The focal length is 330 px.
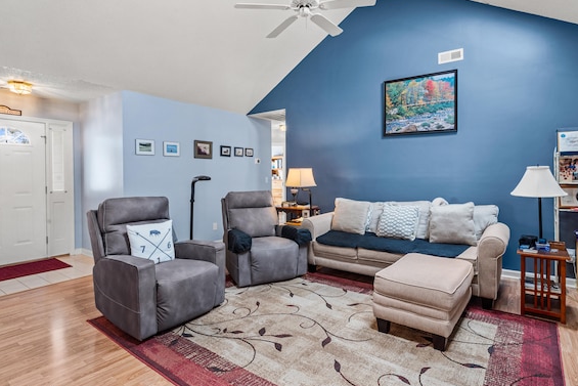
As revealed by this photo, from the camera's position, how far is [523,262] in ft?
8.69

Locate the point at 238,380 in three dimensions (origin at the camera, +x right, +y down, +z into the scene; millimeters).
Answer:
(-296, 1112, 1953)

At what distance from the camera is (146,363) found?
6.98 feet

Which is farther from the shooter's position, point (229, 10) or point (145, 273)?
point (229, 10)

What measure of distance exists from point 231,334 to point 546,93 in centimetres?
400

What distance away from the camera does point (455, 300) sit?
2276mm

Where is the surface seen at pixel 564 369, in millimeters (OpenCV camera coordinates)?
(1695, 1083, 1995)

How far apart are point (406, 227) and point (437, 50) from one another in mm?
2298

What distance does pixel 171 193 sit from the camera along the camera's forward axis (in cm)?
497

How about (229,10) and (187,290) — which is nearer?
(187,290)

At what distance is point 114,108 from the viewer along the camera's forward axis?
4544 millimetres

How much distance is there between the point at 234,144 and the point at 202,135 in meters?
0.69

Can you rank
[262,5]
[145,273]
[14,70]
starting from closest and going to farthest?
[145,273], [262,5], [14,70]

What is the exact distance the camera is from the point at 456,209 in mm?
3493

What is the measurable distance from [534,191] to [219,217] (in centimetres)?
444

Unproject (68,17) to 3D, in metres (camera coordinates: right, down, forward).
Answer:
(-2.13, -1.69, 3.22)

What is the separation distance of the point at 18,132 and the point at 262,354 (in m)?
4.68

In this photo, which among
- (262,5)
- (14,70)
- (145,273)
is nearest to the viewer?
(145,273)

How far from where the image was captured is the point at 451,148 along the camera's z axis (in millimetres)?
4082

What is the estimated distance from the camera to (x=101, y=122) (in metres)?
4.74

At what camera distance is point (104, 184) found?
15.4ft

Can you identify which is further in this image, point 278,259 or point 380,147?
point 380,147

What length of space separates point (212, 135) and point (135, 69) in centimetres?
166
